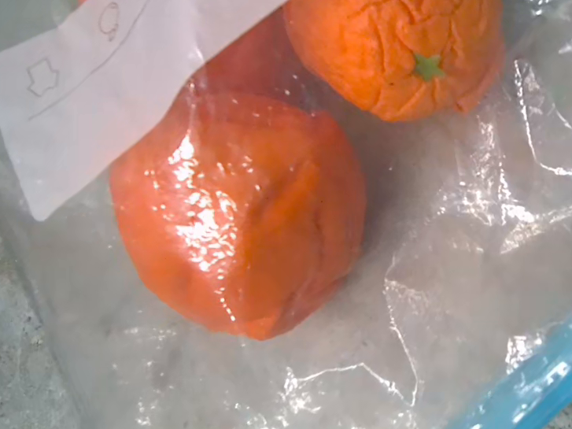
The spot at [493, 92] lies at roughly 17.4 centimeters from the camera.
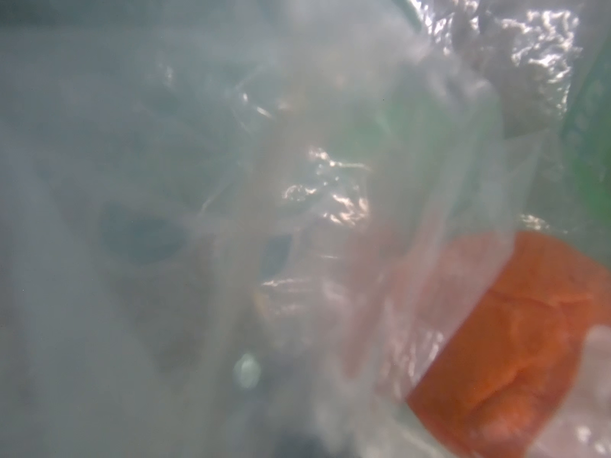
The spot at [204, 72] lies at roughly 6.2 centimeters from the camera.
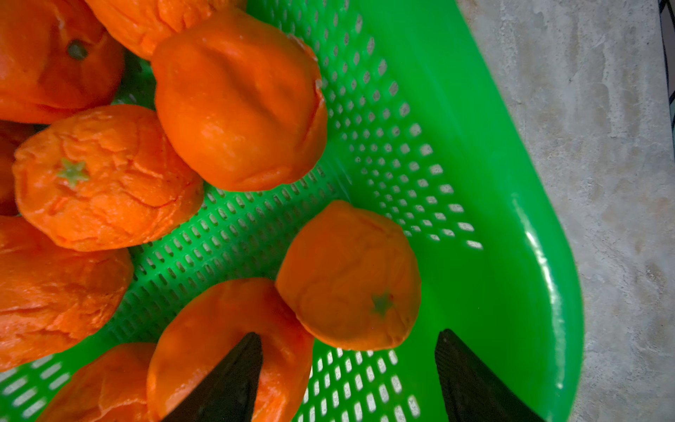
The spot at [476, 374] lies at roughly 7.0 centimeters from the camera.
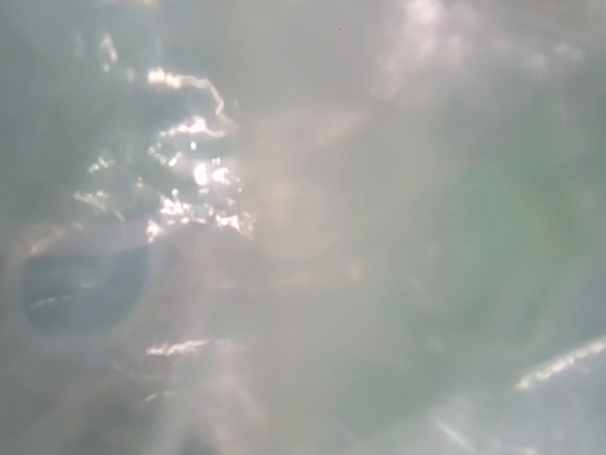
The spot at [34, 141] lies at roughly 6.5 centimeters from the camera.
